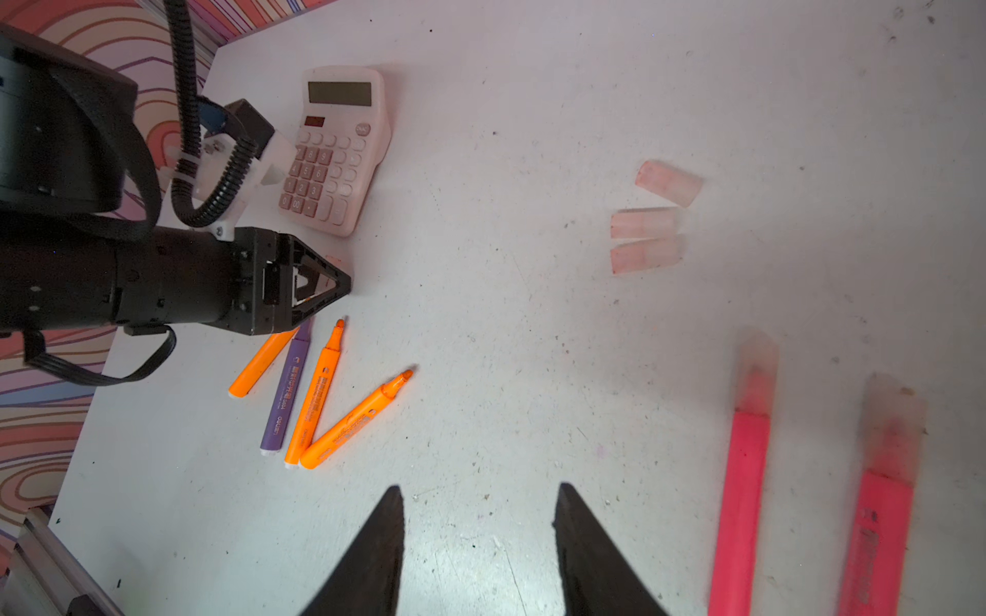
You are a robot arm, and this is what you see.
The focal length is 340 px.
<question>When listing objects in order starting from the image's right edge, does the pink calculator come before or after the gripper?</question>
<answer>After.</answer>
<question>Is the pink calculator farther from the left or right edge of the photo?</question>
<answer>Right.</answer>
